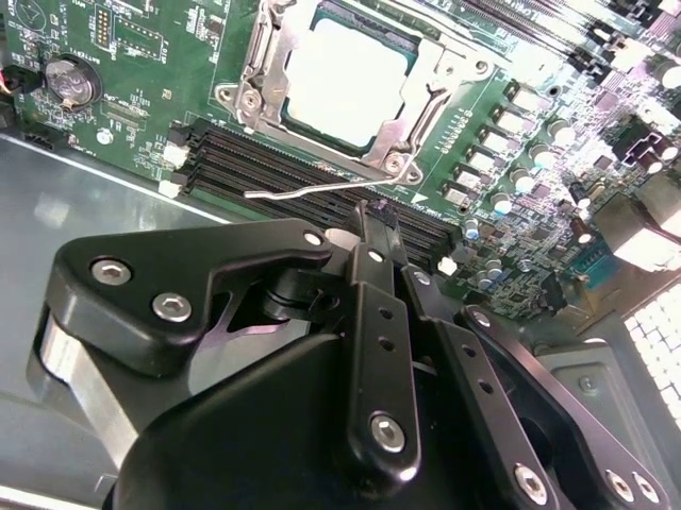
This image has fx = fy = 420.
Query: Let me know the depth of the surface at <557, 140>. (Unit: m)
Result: The camera is separated from the surface at <557, 140> by 0.176 m.
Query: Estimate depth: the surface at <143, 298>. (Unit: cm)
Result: The surface at <143, 298> has a depth from the camera of 7.1 cm.
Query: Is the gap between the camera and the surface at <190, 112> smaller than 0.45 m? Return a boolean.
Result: true
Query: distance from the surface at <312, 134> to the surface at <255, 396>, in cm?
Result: distance from the surface at <312, 134> to the surface at <255, 396> is roughly 14.4 cm
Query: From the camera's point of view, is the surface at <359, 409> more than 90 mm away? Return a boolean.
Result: false
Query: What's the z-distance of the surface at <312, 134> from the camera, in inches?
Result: The estimated depth of the surface at <312, 134> from the camera is 7.5 in.
